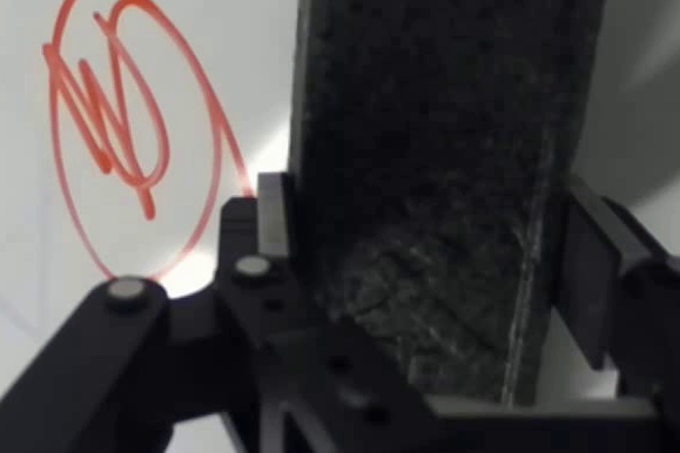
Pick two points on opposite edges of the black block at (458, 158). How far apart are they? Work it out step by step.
Physical size ≈ 5.1 cm
Edge pixels: (290, 132), (568, 176)
Size in the image = √((568 - 290)² + (176 - 132)²) = 281 px
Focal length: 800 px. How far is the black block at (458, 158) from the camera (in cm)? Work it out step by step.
Depth = focal length × physical size / size in the image = 800 × 5.1 / 281 = 14.5 cm
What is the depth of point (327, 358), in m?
0.10
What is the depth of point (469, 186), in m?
0.15
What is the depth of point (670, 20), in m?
0.16
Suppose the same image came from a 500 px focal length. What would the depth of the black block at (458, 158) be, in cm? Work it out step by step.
Depth = focal length × physical size / size in the image = 500 × 5.1 / 281 = 9.1 cm
